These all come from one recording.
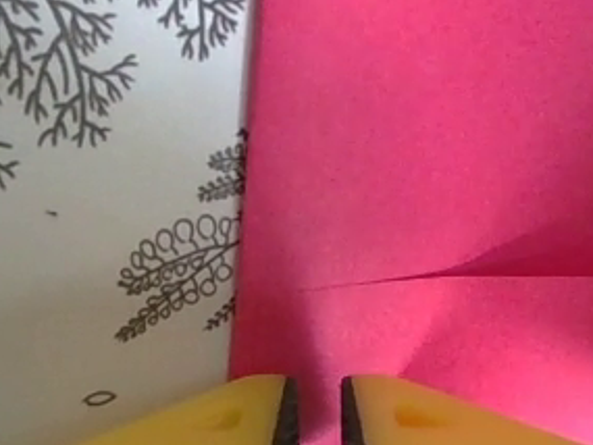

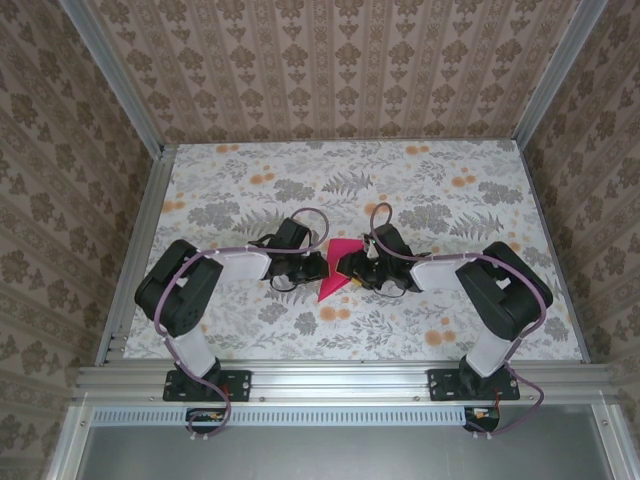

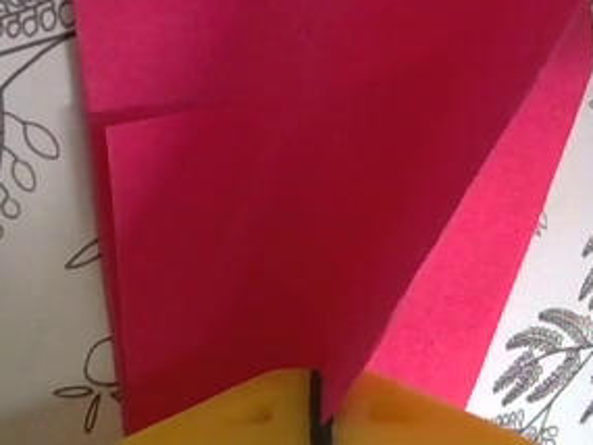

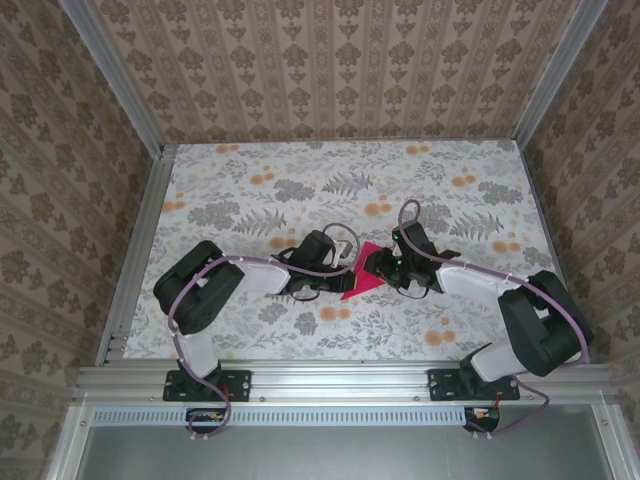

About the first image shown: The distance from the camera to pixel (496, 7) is ten centimetres.
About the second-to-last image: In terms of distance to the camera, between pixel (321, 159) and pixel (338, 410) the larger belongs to pixel (321, 159).
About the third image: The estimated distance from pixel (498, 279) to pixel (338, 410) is six centimetres.
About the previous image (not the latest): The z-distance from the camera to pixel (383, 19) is ten centimetres.
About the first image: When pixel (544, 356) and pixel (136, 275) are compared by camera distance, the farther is pixel (544, 356).
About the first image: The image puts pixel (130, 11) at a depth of eight centimetres.
